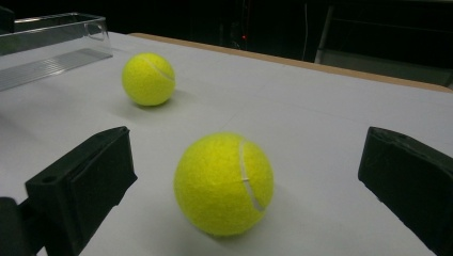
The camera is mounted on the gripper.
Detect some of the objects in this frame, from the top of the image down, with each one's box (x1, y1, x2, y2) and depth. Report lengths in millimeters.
clear plastic tray: [0, 13, 112, 91]; 351 mm
yellow tennis ball: [122, 52, 175, 106]; 266 mm
yellow tennis ball: [173, 132, 274, 236]; 126 mm

